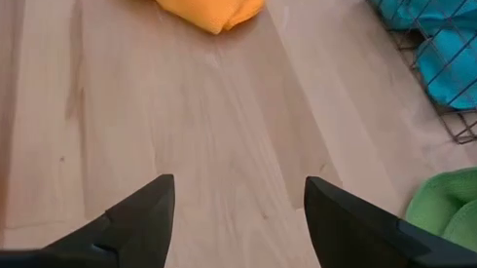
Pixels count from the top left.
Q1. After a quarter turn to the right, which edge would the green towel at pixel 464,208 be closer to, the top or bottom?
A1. bottom

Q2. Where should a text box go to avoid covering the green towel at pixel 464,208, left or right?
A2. left

